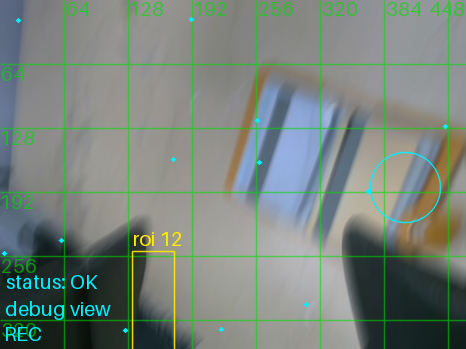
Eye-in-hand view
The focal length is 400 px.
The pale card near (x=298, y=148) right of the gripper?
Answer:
Yes.
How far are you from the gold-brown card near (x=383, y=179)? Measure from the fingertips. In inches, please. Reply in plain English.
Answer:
approx 5.0 inches
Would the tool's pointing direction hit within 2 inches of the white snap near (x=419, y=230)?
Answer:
No.
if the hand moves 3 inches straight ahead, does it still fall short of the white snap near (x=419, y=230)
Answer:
No.
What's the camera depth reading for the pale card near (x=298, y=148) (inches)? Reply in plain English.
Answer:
Depth: 11.2 inches.
